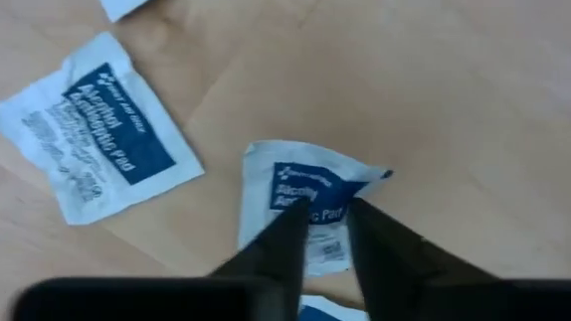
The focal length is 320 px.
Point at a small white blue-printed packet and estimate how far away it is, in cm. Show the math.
Position in the image: (86, 122)
Opposite edges: (50, 75), (136, 202)
Apparent size = √((136 − 50)² + (202 − 75)²) = 153 px
Real size ≈ 4.6 cm
Distance from the camera = focal length × real size / apparent size = 320 × 4.6 / 153 = 9.6 cm
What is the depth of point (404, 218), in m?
0.110
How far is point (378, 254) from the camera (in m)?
0.076
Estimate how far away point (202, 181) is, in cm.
10.7
